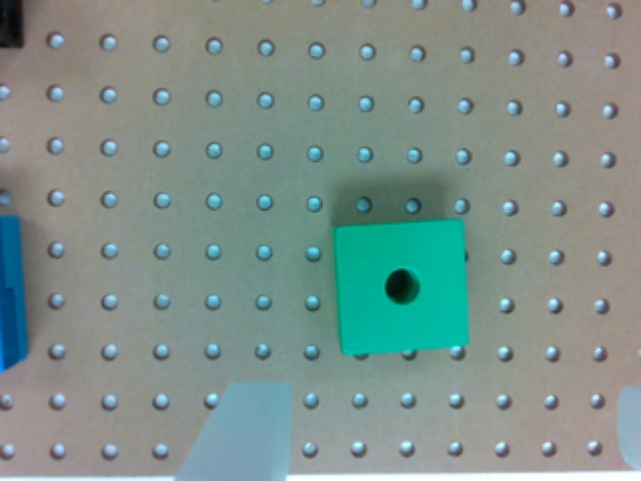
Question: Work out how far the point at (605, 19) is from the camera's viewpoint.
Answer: 0.317 metres

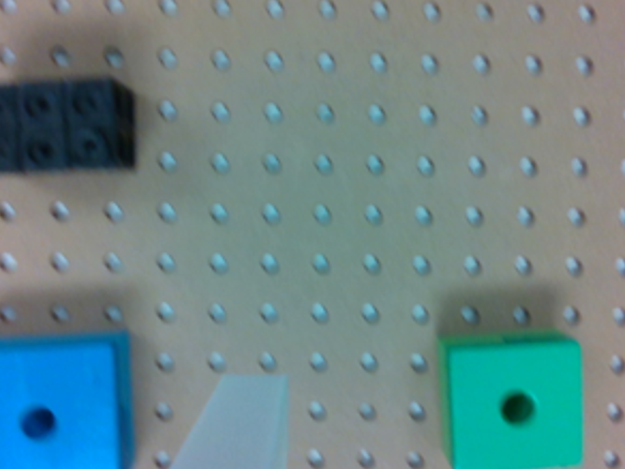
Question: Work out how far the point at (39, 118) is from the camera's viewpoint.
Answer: 0.280 metres

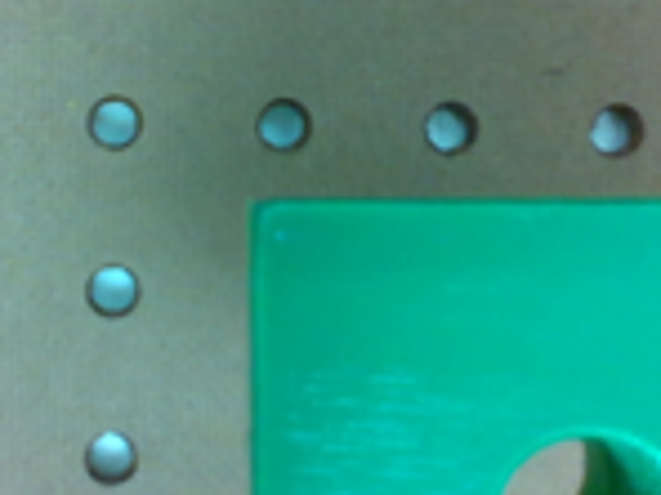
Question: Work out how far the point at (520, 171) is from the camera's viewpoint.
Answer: 0.212 metres

